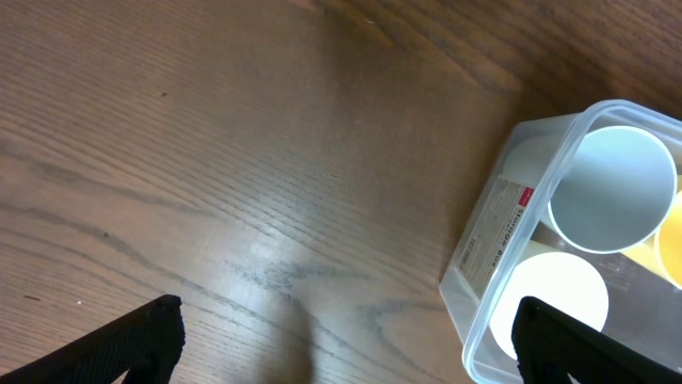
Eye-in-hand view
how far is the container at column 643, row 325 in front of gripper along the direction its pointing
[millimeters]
161
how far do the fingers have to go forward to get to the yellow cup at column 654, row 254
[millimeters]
105
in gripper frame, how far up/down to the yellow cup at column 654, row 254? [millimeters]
down 57
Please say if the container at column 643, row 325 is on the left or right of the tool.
right
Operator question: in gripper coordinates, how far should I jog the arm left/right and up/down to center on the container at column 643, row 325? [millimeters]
right 278, then down 178
